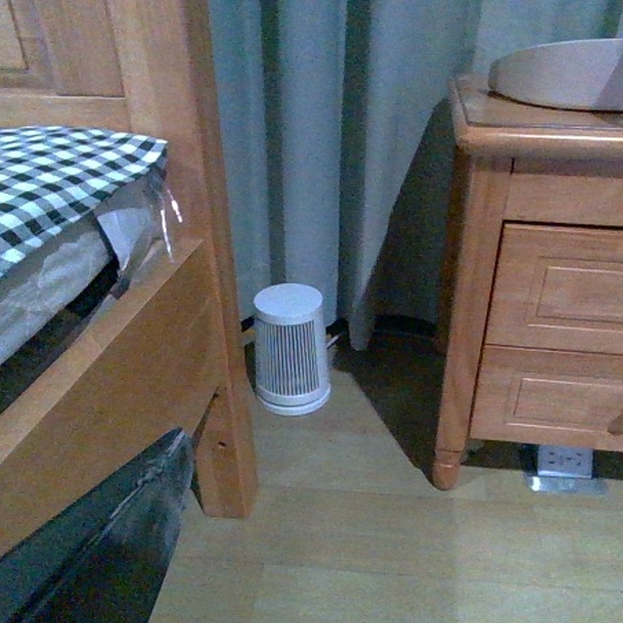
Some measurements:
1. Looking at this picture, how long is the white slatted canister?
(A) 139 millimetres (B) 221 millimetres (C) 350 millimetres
B
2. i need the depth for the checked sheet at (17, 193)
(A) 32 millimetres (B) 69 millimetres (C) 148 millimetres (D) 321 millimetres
D
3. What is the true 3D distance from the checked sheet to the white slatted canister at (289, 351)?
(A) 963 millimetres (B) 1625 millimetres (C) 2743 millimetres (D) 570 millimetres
D
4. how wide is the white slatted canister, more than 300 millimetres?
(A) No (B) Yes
A
